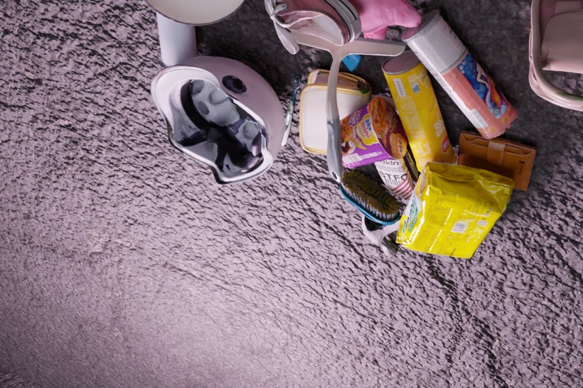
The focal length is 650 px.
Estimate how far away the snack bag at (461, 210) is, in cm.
115.9
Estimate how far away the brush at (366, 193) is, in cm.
127.8
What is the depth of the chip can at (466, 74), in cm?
102.1
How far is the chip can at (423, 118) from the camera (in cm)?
110.0
